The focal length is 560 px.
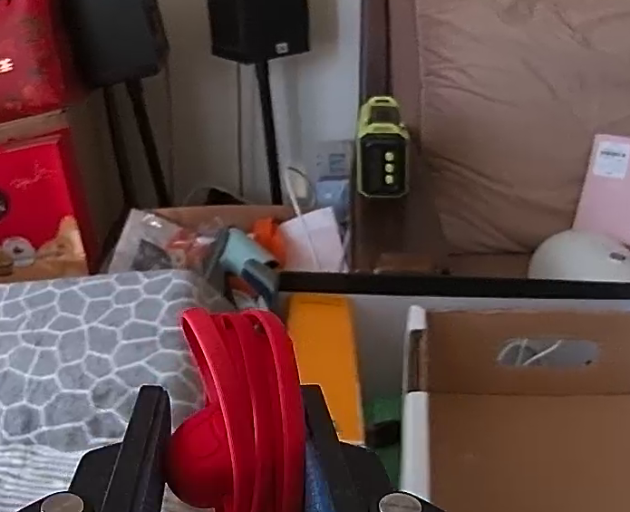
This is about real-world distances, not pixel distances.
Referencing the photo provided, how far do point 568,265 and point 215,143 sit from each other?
0.784 metres

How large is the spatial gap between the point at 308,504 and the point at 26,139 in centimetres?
83.5

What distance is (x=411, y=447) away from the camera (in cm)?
21.5

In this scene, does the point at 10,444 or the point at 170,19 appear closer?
the point at 10,444

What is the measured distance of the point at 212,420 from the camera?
3.96 inches

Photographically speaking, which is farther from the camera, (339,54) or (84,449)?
(339,54)

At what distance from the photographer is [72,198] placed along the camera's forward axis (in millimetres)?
790

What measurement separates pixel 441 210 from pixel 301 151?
0.466 metres

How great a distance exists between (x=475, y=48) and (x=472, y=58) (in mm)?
19

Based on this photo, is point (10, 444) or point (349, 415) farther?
point (10, 444)

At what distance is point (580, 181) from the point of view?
32.46 inches

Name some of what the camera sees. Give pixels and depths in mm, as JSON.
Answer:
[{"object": "open cardboard box", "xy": [559, 471], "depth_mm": 270}]

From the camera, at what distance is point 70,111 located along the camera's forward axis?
822 millimetres

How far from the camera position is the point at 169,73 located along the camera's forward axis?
111.4 centimetres

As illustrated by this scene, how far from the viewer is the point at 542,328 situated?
31.3 cm

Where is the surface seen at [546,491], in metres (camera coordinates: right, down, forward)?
(0.126, 0.122, 0.259)

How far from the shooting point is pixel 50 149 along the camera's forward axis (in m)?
0.740

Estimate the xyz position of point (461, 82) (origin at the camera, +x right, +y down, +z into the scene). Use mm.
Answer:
(243, -277, 854)
